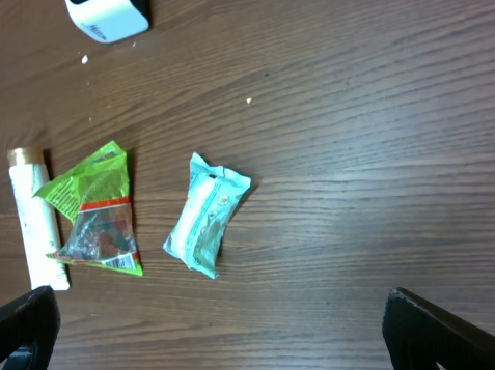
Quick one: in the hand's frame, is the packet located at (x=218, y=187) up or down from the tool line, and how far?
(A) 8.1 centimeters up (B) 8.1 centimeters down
B
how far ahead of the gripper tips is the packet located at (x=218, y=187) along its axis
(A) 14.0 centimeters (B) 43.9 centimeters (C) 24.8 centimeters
C
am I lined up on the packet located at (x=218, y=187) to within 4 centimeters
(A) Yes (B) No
B
